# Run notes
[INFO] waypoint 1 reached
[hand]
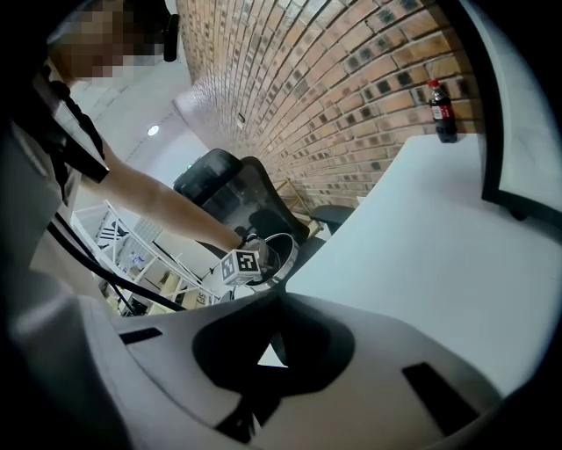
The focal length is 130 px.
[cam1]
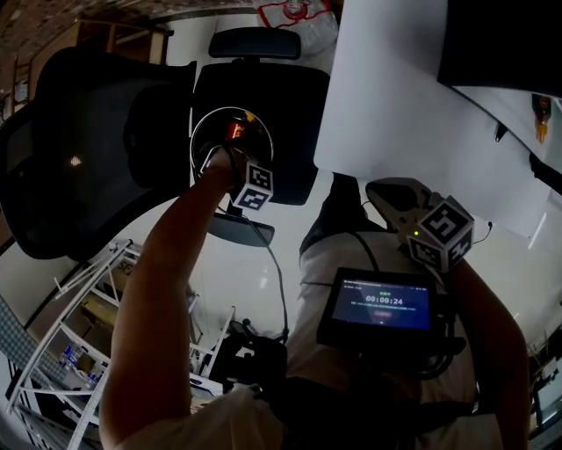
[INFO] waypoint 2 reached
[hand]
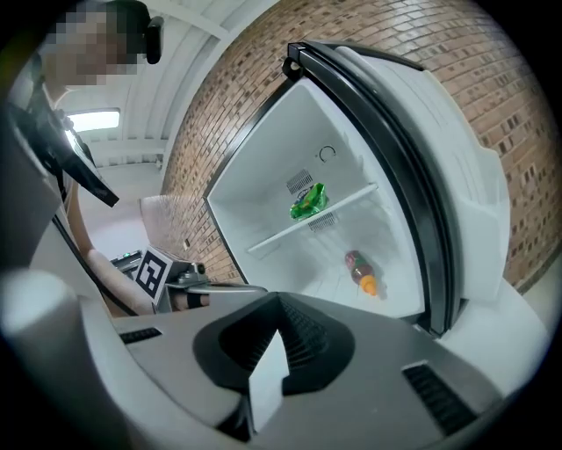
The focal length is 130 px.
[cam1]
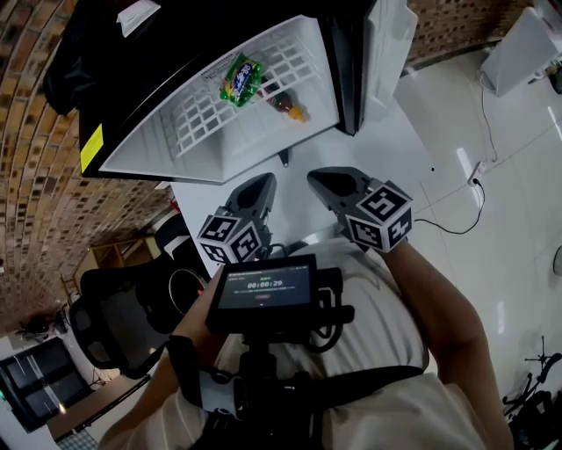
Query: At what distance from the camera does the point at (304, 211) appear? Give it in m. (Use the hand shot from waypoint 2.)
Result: 0.26
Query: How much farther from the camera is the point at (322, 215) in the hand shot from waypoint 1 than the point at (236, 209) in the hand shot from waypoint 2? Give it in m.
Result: 0.11
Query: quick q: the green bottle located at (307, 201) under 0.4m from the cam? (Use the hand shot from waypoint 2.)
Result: yes
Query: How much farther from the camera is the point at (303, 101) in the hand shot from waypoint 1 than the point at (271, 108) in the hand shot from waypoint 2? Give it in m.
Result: 0.33
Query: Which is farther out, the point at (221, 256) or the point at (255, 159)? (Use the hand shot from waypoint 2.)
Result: point at (221, 256)
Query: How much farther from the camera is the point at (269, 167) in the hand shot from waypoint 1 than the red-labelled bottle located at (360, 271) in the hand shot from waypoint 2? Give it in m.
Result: 1.29
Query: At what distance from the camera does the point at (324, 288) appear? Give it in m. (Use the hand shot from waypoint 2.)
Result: 0.36
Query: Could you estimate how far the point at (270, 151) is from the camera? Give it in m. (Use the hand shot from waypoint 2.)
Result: 0.29
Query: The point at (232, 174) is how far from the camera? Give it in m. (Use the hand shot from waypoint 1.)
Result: 0.57
